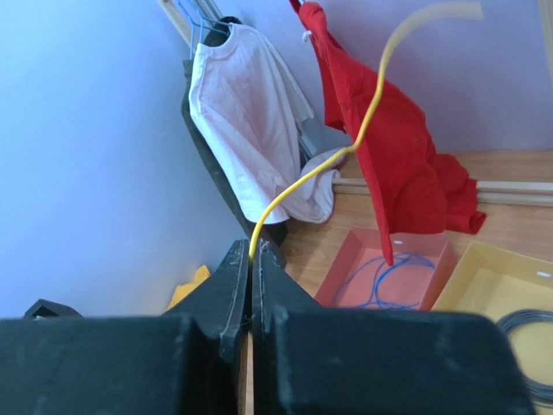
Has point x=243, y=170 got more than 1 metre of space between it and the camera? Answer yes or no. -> No
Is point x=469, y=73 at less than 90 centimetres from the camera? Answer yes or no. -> Yes
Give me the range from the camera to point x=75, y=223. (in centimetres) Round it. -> 74 centimetres
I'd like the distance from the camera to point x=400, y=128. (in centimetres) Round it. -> 45 centimetres
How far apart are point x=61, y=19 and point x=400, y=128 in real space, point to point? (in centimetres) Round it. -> 66 centimetres
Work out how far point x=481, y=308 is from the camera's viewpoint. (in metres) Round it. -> 0.56 metres
